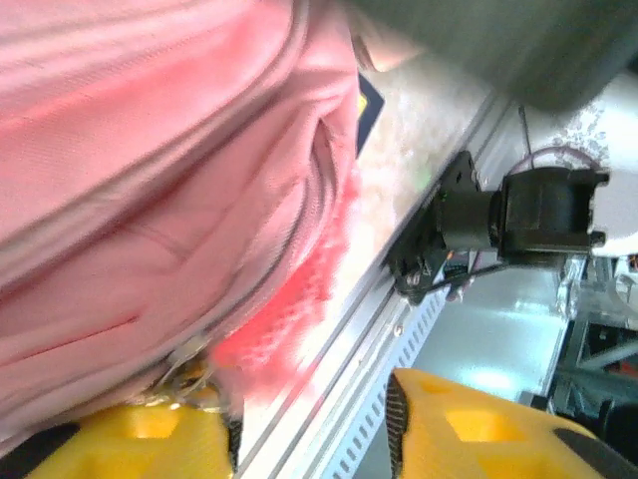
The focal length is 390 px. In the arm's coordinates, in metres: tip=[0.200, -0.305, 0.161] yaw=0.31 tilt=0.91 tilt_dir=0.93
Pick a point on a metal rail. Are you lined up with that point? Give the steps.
Metal rail: at (399, 329)
Spot straight below the gripper: (103, 312)
Gap right in the image ≈ 0.269 m
Gap up in the image ≈ -0.045 m
Image right, in the arm's axes = (cos(yaw), sin(yaw)) = (cos(0.31), sin(0.31)) = (0.952, 0.305)
Image up, in the arm's axes = (-sin(yaw), cos(yaw)) = (-0.305, 0.952)
Move = gap right × image right + gap up × image up = 0.269 × (0.952, 0.305) + (-0.045) × (-0.305, 0.952) = (0.270, 0.039) m
Goal = tip + move = (0.200, -0.305) + (0.270, 0.039) = (0.470, -0.266) m
Distance to move = √(0.270² + 0.039²) = 0.273 m
Lined up (within 0.02 m)? 0.273 ≥ 0.02, so no
